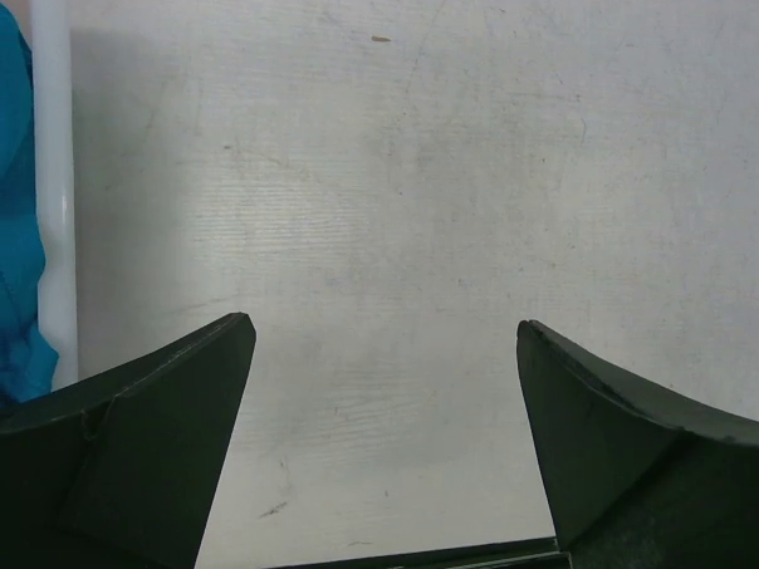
### how far till the fingertips are even with the cloth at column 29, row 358
No need to be exact. Reply in plain English.
Projected onto the approach axis, the distance from the fingertips to the cloth comes to 10 millimeters.

### which way to nudge the arm for the cloth, left or right
Reply in plain English.
In this image, the cloth sits on the gripper's left.

